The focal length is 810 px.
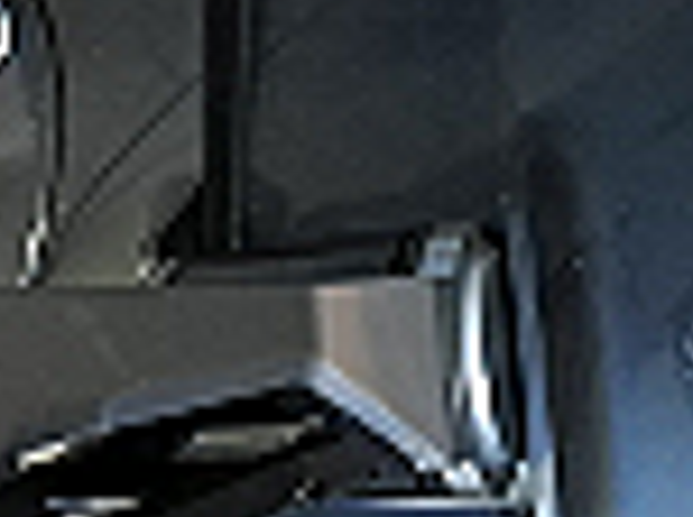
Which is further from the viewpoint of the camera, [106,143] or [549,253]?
[106,143]

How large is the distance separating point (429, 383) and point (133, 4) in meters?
0.355

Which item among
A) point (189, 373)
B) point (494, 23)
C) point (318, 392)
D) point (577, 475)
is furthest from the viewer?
point (494, 23)

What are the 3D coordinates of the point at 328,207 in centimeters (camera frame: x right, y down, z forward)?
(-1.0, -3.0, 47.9)

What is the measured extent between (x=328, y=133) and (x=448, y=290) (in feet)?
0.641

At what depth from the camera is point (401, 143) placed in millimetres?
470

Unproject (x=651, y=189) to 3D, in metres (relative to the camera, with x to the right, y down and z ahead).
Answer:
(0.147, -0.033, 0.379)

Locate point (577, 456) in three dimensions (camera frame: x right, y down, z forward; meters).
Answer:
(0.110, 0.094, 0.374)

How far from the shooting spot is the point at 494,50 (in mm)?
458

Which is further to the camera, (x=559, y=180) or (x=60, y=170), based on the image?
(x=60, y=170)

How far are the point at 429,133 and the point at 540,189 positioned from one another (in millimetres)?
88

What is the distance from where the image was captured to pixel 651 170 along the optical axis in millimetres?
381

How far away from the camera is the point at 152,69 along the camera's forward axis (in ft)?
1.702

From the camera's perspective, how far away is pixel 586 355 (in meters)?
0.379

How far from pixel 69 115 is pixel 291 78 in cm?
14.9

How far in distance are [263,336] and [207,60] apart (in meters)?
0.322

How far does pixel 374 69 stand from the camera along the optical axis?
48.9 centimetres

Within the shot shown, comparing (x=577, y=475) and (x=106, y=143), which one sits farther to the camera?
(x=106, y=143)

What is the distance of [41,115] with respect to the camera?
55.0 cm

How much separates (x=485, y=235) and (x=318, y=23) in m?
0.222

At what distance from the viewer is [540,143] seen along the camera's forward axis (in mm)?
405

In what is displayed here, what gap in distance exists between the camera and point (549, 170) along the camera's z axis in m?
0.401

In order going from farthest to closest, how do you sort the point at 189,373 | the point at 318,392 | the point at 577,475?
the point at 577,475 > the point at 318,392 > the point at 189,373
